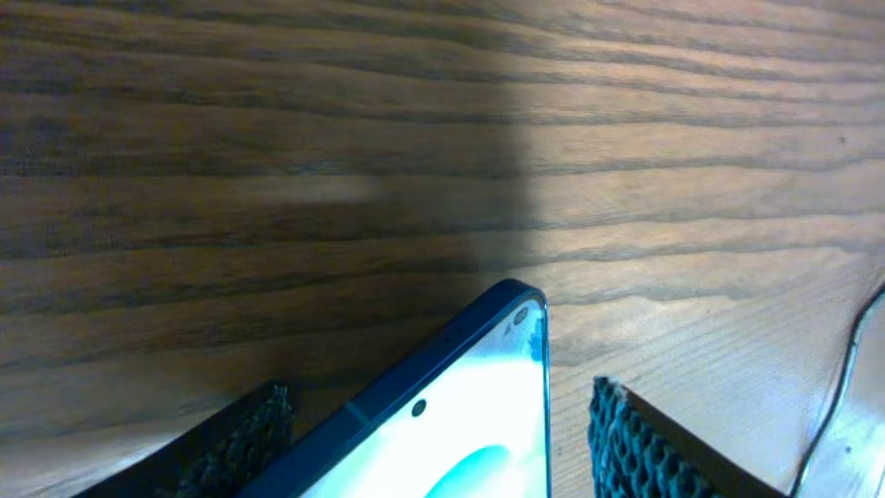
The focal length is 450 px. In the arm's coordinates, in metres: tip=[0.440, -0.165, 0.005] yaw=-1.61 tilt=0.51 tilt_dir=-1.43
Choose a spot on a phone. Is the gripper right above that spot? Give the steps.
Phone: at (440, 435)
Going straight down, the gripper lands at: (441, 408)
Offset right in the image ≈ -0.004 m
Offset up in the image ≈ 0.002 m
Image right, in the arm's axes = (cos(yaw), sin(yaw)) = (cos(-1.61), sin(-1.61)) = (-0.039, -0.999)
Image up, in the arm's axes = (-sin(yaw), cos(yaw)) = (0.999, -0.039)
Move = offset right * image right + offset up * image up = -0.004 * (-0.039, -0.999) + 0.002 * (0.999, -0.039) = (0.002, 0.004) m
Goal = tip + move = (0.440, -0.165) + (0.002, 0.004) = (0.442, -0.161) m
Length of the move = sqrt(0.002^2 + 0.004^2) = 0.004 m
Lined up (within 0.02 m)? 0.004 < 0.02, so yes
